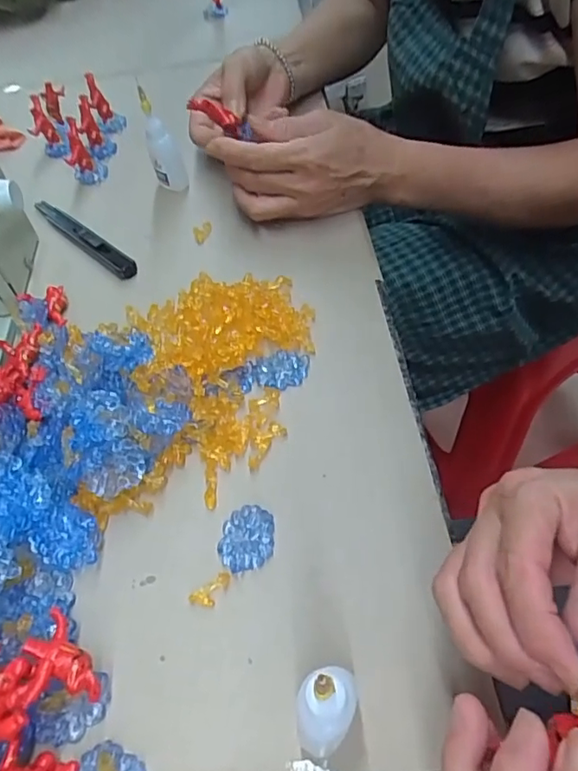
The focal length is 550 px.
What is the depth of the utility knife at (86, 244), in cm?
49.0
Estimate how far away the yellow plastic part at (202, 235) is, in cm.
48.2
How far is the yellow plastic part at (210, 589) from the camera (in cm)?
29.9
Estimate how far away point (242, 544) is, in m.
0.311
